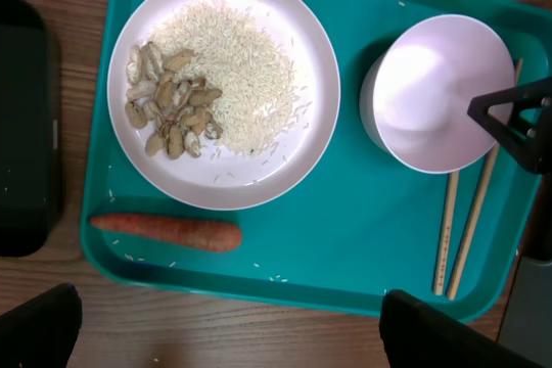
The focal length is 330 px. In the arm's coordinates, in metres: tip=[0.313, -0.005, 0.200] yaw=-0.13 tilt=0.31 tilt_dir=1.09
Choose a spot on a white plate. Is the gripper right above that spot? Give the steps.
White plate: at (253, 182)
Going straight down, the gripper lands at: (206, 187)
Offset right in the image ≈ 0.042 m
Offset up in the image ≈ 0.003 m
Image right, in the arm's axes = (cos(yaw), sin(yaw)) = (cos(-0.13), sin(-0.13)) = (0.992, -0.130)
Image up, in the arm's axes = (-sin(yaw), cos(yaw)) = (0.130, 0.992)
Move = offset right × image right + offset up × image up = 0.042 × (0.992, -0.130) + 0.003 × (0.130, 0.992) = (0.042, -0.002) m
Goal = tip + move = (0.313, -0.005) + (0.042, -0.002) = (0.355, -0.007) m
Distance to move = √(0.042² + (-0.002)²) = 0.042 m
Lined up (within 0.02 m)? 0.042 ≥ 0.02, so no
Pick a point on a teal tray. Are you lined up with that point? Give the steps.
Teal tray: at (343, 236)
Going straight down, the gripper lands at: (206, 187)
Offset right in the image ≈ 0.133 m
Offset up in the image ≈ -0.051 m
Image right, in the arm's axes = (cos(yaw), sin(yaw)) = (cos(-0.13), sin(-0.13)) = (0.992, -0.130)
Image up, in the arm's axes = (-sin(yaw), cos(yaw)) = (0.130, 0.992)
Move = offset right × image right + offset up × image up = 0.133 × (0.992, -0.130) + (-0.051) × (0.130, 0.992) = (0.125, -0.068) m
Goal = tip + move = (0.313, -0.005) + (0.125, -0.068) = (0.438, -0.073) m
Distance to move = √(0.125² + (-0.068)²) = 0.142 m
Lined up (within 0.02 m)? 0.142 ≥ 0.02, so no
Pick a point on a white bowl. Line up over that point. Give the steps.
White bowl: at (446, 64)
Going straight down, the gripper lands at: (206, 187)
Offset right in the image ≈ 0.208 m
Offset up in the image ≈ 0.108 m
Image right, in the arm's axes = (cos(yaw), sin(yaw)) = (cos(-0.13), sin(-0.13)) = (0.992, -0.130)
Image up, in the arm's axes = (-sin(yaw), cos(yaw)) = (0.130, 0.992)
Move = offset right × image right + offset up × image up = 0.208 × (0.992, -0.130) + 0.108 × (0.130, 0.992) = (0.220, 0.080) m
Goal = tip + move = (0.313, -0.005) + (0.220, 0.080) = (0.533, 0.075) m
Distance to move = √(0.220² + 0.080²) = 0.234 m
Already lined up (within 0.02 m)? 0.234 ≥ 0.02, so no
